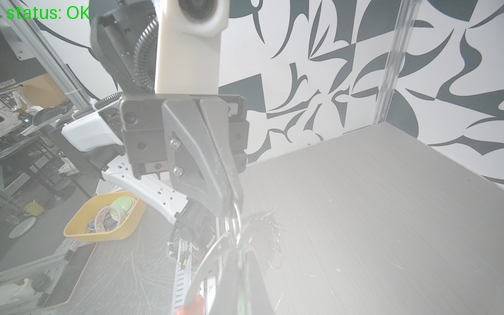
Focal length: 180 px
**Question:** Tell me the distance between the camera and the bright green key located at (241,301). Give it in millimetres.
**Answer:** 65mm.

